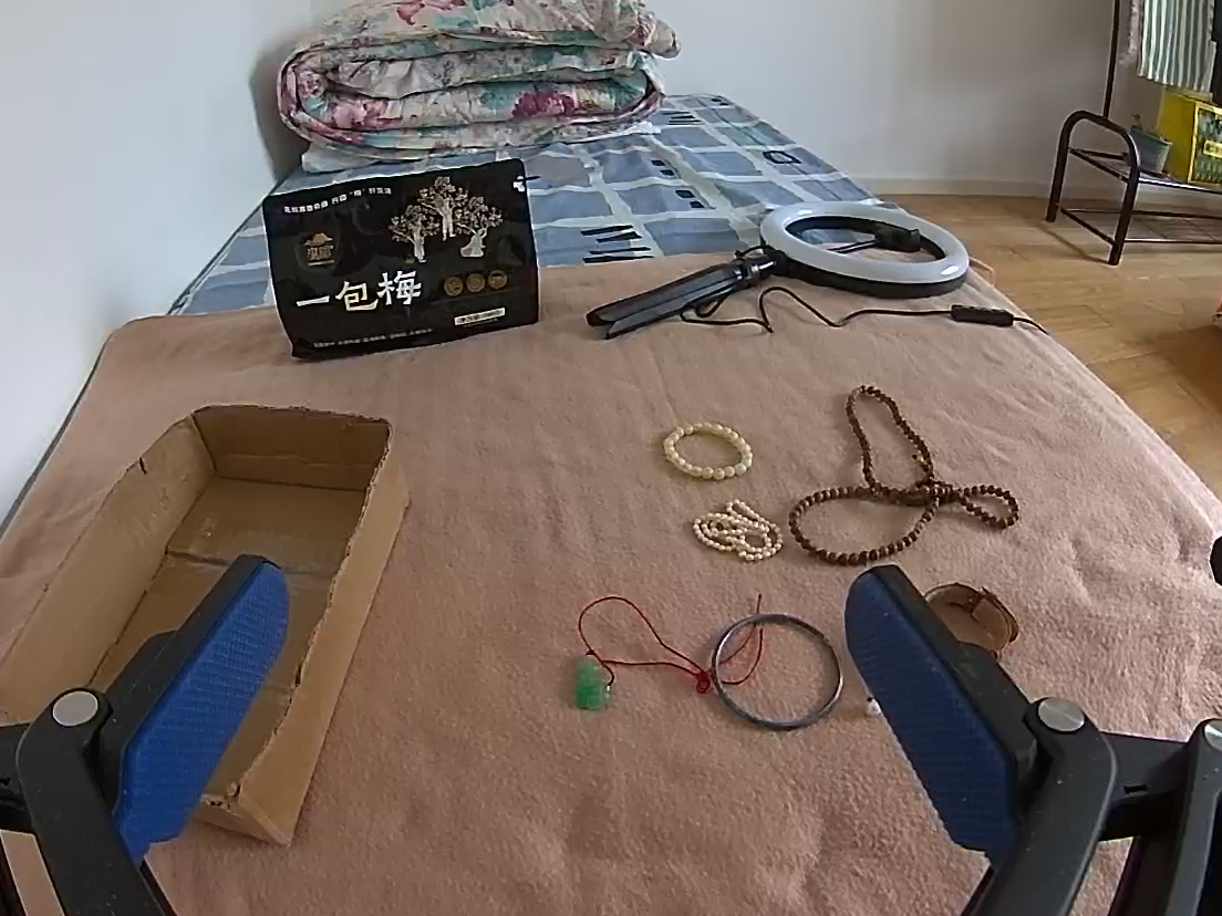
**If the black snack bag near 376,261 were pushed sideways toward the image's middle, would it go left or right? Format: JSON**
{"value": "right"}

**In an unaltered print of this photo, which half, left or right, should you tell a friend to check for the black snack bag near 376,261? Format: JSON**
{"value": "left"}

